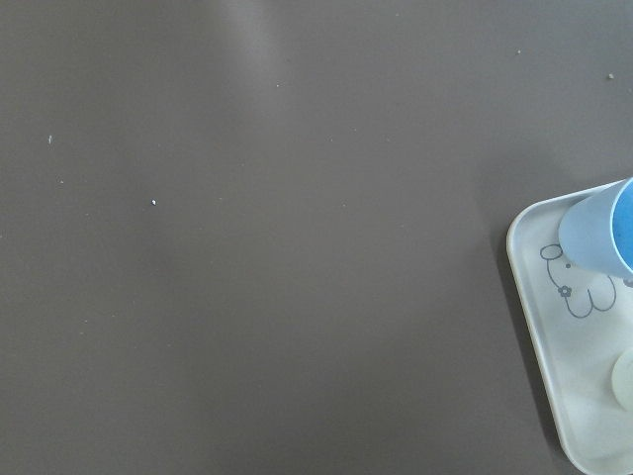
Q1. Distance of the beige tray at (579, 387) from the lens?
A1. 14.4 in.

Q2. Distance of the blue cup at (598, 233) from the lens?
A2. 12.0 in.

Q3. Distance of the bunny drawing at (579, 287) from the lens?
A3. 14.5 in.

Q4. Distance of the spot at (408, 288) from the lens?
A4. 14.6 in.

Q5. Distance of the spot at (322, 168) from the lens?
A5. 14.8 in.

Q6. Distance of the spot at (404, 98) from the lens?
A6. 14.9 in.

